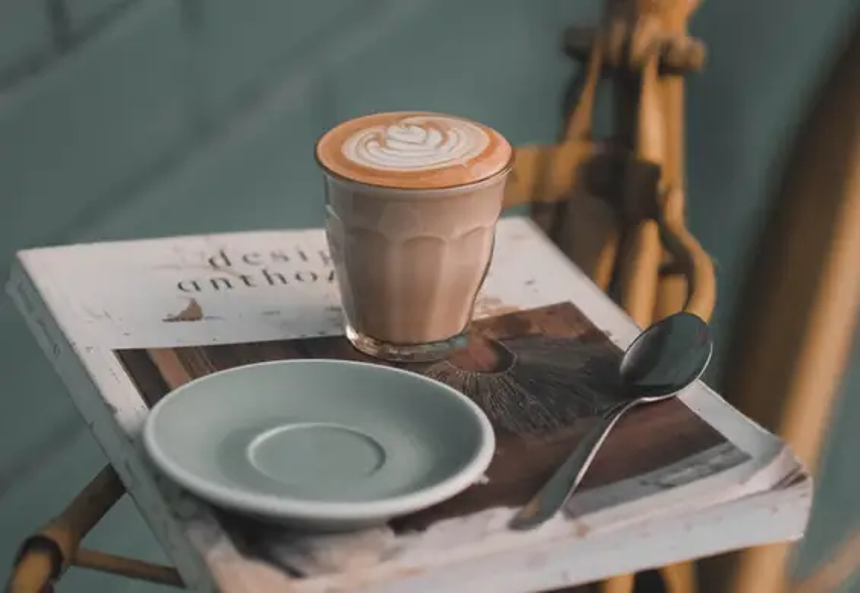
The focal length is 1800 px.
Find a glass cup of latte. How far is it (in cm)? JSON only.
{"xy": [411, 225], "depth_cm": 78.7}
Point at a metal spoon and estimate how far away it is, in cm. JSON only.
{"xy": [643, 385], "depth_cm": 77.9}
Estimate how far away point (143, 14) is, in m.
1.09
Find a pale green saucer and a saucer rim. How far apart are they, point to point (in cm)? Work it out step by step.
Pale green saucer: pixel (320, 440), depth ≈ 72.0 cm
Saucer rim: pixel (308, 505), depth ≈ 66.0 cm
Offset across the image ≈ 1.9 cm
Depth offset = 72.0 − 66.0 = 6.0 cm
Distance = √(offset across the image² + depth offset²) = √(1.9² + 6.0²) = 6.3 cm
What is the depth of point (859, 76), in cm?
113.2
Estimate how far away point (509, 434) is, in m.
0.75
